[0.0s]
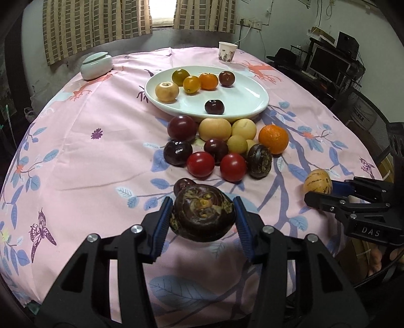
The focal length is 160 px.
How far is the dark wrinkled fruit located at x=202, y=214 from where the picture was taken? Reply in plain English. About 9.8 centimeters.
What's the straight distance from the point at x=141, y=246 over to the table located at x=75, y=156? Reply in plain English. roughly 22.2 centimeters
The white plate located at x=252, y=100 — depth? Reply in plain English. 30.6 centimeters.
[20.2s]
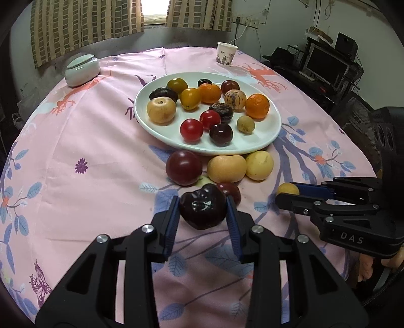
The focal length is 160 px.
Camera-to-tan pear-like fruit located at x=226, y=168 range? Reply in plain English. It's 16.4 centimeters away.
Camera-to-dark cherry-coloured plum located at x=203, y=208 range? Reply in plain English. The camera is 10.5 centimeters from the dark cherry-coloured plum located at x=203, y=208.
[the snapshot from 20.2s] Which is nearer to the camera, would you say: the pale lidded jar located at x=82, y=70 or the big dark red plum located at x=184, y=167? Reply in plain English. Going with the big dark red plum.
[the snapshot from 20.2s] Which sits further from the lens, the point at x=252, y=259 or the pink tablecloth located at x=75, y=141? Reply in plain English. the pink tablecloth located at x=75, y=141
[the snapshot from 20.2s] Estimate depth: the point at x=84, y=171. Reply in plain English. 17.4 centimeters, roughly.
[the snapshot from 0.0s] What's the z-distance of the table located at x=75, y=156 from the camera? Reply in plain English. About 19.2 centimeters from the camera.
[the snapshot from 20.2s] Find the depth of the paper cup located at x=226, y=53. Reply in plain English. Its depth is about 42.9 centimeters.
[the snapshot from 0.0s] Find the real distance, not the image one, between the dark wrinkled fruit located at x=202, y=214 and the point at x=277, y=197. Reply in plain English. Close to 11.8 centimeters.
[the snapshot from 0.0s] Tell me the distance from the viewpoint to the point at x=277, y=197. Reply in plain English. 17.1 centimeters, roughly.
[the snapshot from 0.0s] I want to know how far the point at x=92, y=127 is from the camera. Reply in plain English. Its depth is about 23.7 centimeters.
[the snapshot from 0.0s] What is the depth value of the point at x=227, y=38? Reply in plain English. Maybe 99.4 centimeters.
